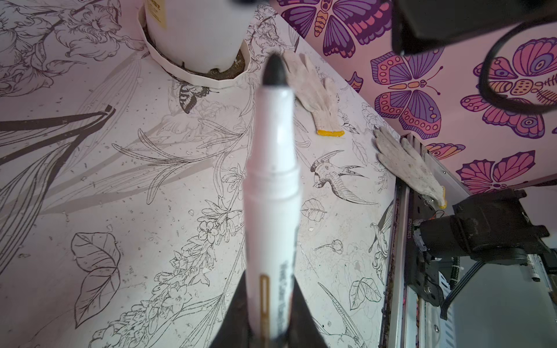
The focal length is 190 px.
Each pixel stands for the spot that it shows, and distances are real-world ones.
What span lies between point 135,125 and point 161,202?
0.091 metres

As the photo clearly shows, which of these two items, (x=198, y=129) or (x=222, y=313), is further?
(x=198, y=129)

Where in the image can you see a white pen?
[271,196]

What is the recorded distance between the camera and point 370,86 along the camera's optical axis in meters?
0.542

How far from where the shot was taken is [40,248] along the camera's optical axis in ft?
0.506

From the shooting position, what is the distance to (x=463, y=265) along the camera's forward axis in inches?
15.61

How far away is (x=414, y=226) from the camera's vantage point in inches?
14.67

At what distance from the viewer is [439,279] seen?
357 millimetres

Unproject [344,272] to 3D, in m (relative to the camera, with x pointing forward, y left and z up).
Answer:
(0.276, -0.108, -0.135)

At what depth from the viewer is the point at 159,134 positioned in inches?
9.20

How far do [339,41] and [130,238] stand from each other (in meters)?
0.590

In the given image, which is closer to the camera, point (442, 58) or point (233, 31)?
point (233, 31)

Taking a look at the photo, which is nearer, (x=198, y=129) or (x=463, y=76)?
(x=198, y=129)

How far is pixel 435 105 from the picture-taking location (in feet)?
1.629

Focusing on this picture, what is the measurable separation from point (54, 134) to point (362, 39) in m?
0.598

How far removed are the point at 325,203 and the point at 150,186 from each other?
0.240 m

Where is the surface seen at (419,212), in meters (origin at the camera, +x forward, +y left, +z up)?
(0.408, -0.319, -0.084)

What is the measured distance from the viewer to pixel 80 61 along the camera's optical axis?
0.225 metres
